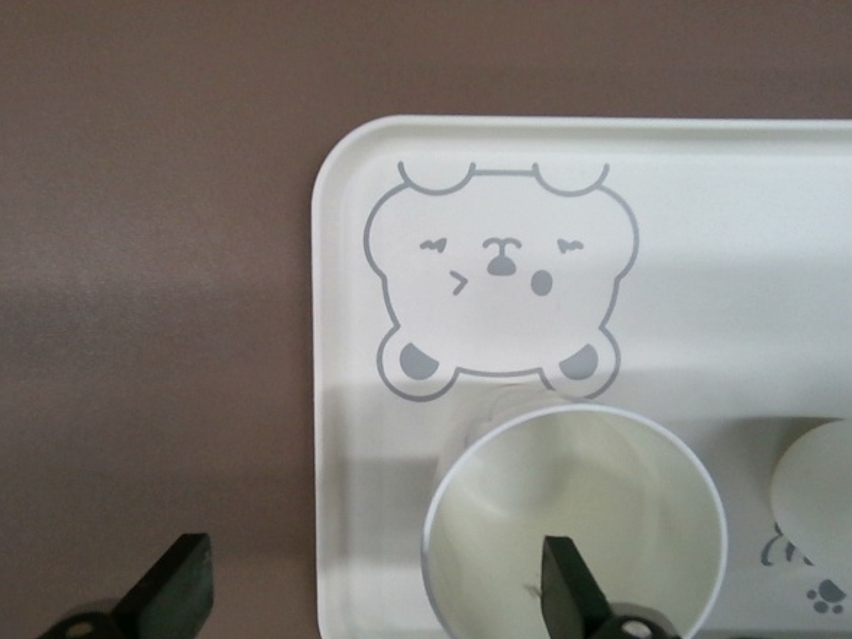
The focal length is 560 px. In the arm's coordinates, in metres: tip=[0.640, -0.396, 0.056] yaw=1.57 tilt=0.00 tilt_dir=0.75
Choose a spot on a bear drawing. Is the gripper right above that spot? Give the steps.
Bear drawing: at (500, 276)
Where the gripper would land: (385, 497)
Gap right in the picture ≈ 0.045 m
Gap up in the picture ≈ 0.086 m
Picture right, in the arm's axes = (cos(yaw), sin(yaw)) = (cos(1.57), sin(1.57)) = (0.001, 1.000)
Picture up, in the arm's axes = (-sin(yaw), cos(yaw)) = (-1.000, 0.001)
Move = gap right · picture right + gap up · picture up = 0.045 · (0.001, 1.000) + 0.086 · (-1.000, 0.001) = (-0.086, 0.045) m
Goal = tip + move = (0.640, -0.396) + (-0.086, 0.045) = (0.554, -0.351) m
Distance to move = √((-0.086)² + 0.045²) = 0.097 m
Lined up (within 0.02 m)? 0.097 ≥ 0.02, so no
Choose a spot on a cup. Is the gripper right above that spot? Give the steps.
Cup: at (523, 491)
Where the gripper would land: (385, 497)
Gap right in the picture ≈ 0.055 m
Gap up in the picture ≈ 0.001 m
Picture right, in the arm's axes = (cos(yaw), sin(yaw)) = (cos(1.57), sin(1.57)) = (0.001, 1.000)
Picture up, in the arm's axes = (-sin(yaw), cos(yaw)) = (-1.000, 0.001)
Move = gap right · picture right + gap up · picture up = 0.055 · (0.001, 1.000) + 0.001 · (-1.000, 0.001) = (-0.001, 0.055) m
Goal = tip + move = (0.640, -0.396) + (-0.001, 0.055) = (0.639, -0.341) m
Distance to move = √((-0.001)² + 0.055²) = 0.055 m
Lined up (within 0.02 m)? 0.055 ≥ 0.02, so no
